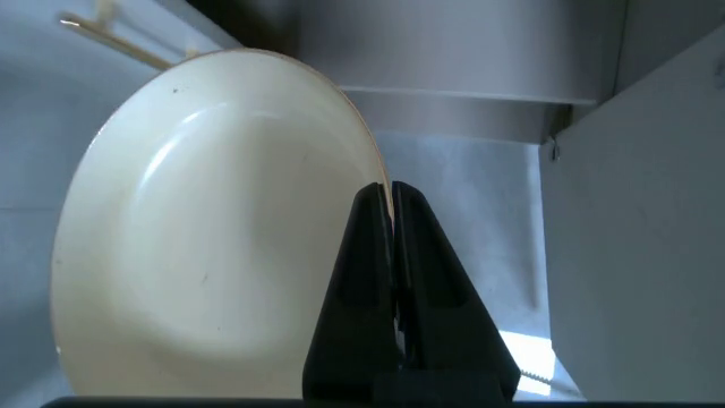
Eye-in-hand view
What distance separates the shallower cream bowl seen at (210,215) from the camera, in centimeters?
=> 16.8 cm
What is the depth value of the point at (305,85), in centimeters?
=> 14.3 cm
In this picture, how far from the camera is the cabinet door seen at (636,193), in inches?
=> 12.2 in
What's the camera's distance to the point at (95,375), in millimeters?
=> 140 mm
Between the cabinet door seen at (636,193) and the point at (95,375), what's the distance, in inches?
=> 15.1 in
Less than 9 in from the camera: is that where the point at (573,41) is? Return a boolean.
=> false
